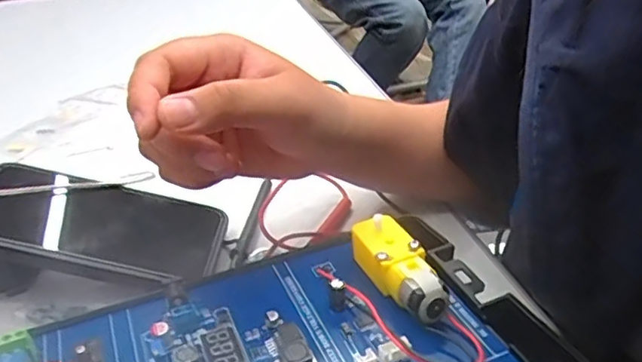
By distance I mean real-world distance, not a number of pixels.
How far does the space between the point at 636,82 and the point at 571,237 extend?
0.064m

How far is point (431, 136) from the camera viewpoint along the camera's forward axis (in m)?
0.365

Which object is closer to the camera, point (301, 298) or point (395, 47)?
point (301, 298)

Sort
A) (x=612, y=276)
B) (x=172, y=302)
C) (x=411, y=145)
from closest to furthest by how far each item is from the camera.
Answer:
(x=612, y=276), (x=172, y=302), (x=411, y=145)

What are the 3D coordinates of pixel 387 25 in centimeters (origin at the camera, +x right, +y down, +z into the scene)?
(17.3, -40.3, 153.1)

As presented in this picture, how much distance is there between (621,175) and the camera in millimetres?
217

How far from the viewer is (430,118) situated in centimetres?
36.8

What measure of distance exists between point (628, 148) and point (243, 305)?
0.579ft

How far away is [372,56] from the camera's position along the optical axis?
5.266 feet

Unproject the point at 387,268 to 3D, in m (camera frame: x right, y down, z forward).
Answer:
(0.031, 0.040, 0.271)

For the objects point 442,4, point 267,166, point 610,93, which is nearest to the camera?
point 610,93

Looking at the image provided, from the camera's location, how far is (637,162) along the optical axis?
213 mm

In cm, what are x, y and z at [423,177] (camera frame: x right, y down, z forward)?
(6.3, -0.2, 36.4)

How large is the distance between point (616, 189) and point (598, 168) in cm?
1.0

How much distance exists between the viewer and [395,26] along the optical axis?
1537 millimetres

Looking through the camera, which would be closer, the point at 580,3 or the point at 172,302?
the point at 580,3

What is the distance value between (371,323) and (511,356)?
60mm

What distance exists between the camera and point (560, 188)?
22.9 centimetres

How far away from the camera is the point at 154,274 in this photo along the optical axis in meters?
0.340

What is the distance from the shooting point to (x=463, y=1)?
1.581 meters

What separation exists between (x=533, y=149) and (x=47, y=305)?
0.904 ft

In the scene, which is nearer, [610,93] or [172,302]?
[610,93]

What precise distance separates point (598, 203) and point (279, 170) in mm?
162
